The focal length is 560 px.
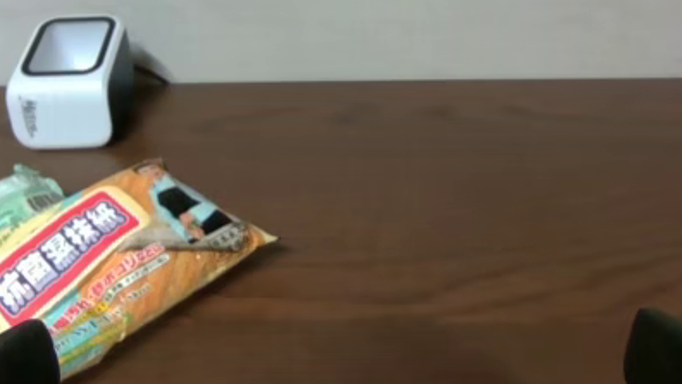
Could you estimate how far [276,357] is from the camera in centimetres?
30.0

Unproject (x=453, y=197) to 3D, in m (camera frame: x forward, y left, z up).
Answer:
(0.419, -0.084, -0.003)

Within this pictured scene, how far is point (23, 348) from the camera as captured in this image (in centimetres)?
8.4

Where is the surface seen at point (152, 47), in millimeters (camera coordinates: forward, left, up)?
(588, 202, 155)

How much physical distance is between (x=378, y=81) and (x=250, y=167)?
20.8 cm

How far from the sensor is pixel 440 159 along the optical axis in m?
0.47

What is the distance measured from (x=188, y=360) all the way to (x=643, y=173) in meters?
0.36

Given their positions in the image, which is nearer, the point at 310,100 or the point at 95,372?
the point at 95,372

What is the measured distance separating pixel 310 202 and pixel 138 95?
0.28 meters

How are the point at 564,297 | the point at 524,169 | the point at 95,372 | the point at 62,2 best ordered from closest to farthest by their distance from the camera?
the point at 95,372 < the point at 564,297 < the point at 524,169 < the point at 62,2

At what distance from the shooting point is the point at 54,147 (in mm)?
488

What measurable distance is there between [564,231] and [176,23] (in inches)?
16.83

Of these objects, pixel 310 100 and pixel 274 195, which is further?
pixel 310 100

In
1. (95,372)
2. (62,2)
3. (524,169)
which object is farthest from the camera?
(62,2)

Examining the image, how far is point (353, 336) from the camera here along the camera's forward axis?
312 mm

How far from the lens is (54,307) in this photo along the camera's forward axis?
287 millimetres

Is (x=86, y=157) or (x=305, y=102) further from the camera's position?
(x=305, y=102)

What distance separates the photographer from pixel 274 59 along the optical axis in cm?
59.5

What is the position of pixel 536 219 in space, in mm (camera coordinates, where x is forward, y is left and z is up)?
(395, -137, -19)

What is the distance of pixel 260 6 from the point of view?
1.849 ft

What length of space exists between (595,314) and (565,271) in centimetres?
3.6

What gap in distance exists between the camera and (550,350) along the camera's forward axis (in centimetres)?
30.1

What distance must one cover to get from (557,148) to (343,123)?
7.44 inches
